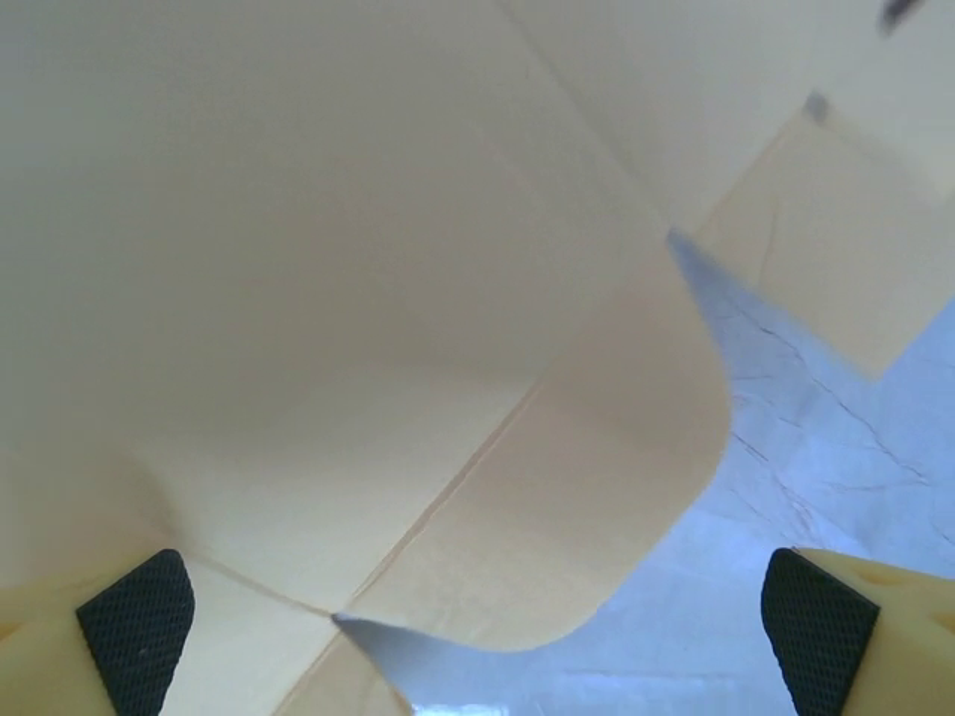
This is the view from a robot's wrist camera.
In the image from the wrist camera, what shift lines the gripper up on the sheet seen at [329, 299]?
Left by 25 mm, then up by 38 mm
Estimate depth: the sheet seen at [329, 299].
101 mm
